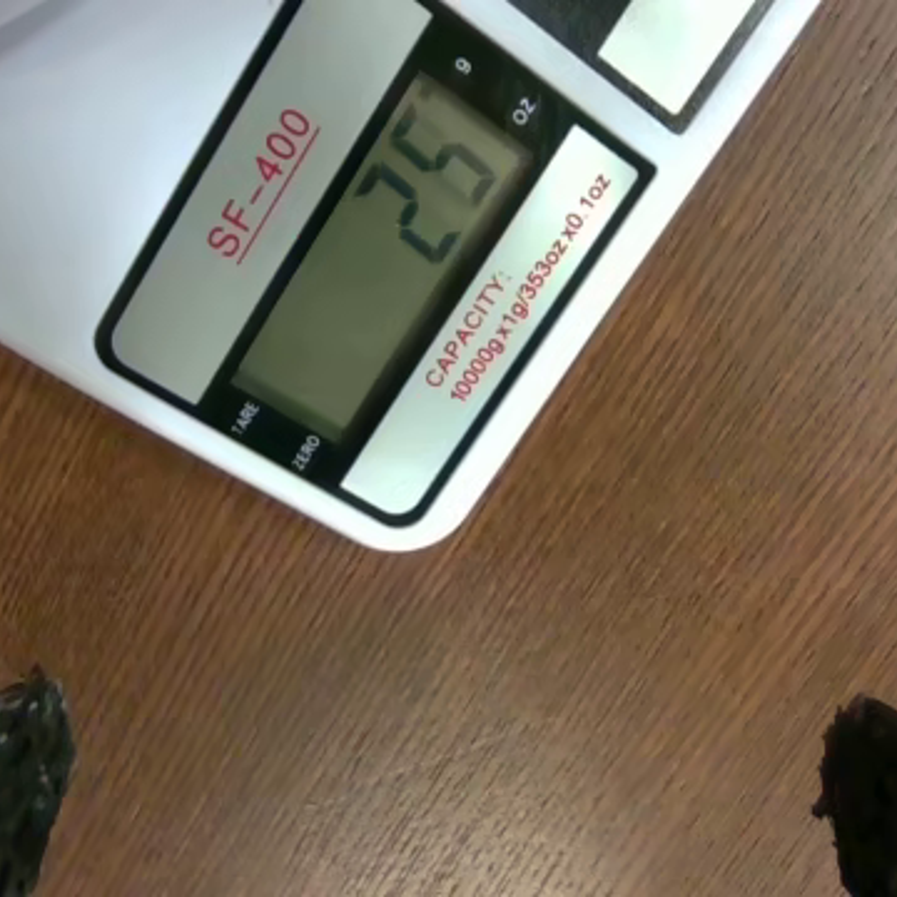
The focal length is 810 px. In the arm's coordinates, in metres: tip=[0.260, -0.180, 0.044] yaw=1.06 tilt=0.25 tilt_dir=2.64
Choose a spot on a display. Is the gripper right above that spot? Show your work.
Display: pixel (437, 183)
Where the gripper would land: (459, 573)
Error right in the picture ~ -0.004 m
Error up in the picture ~ 0.067 m
Picture right, in the arm's axes = (cos(yaw), sin(yaw)) = (cos(1.06), sin(1.06)) = (0.489, 0.872)
Picture up, in the arm's axes = (-sin(yaw), cos(yaw)) = (-0.872, 0.489)
Move = error right * picture right + error up * picture up = -0.004 * (0.489, 0.872) + 0.067 * (-0.872, 0.489) = (-0.060, 0.029) m
Target = tip + move = (0.260, -0.180) + (-0.060, 0.029) = (0.200, -0.151) m
Length of the move = sqrt((-0.060)**2 + 0.029**2) = 0.067 m
Lined up (within 0.02 m)? 0.067 >= 0.02, so no
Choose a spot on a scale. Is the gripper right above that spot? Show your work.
Scale: pixel (292, 213)
Where the gripper would land: (459, 573)
Error right in the picture ~ -0.024 m
Error up in the picture ~ 0.062 m
Picture right, in the arm's axes = (cos(yaw), sin(yaw)) = (cos(1.06), sin(1.06)) = (0.489, 0.872)
Picture up, in the arm's axes = (-sin(yaw), cos(yaw)) = (-0.872, 0.489)
Move = error right * picture right + error up * picture up = -0.024 * (0.489, 0.872) + 0.062 * (-0.872, 0.489) = (-0.066, 0.009) m
Target = tip + move = (0.260, -0.180) + (-0.066, 0.009) = (0.194, -0.171) m
Length of the move = sqrt((-0.066)**2 + 0.009**2) = 0.067 m
Lined up (within 0.02 m)? 0.067 >= 0.02, so no
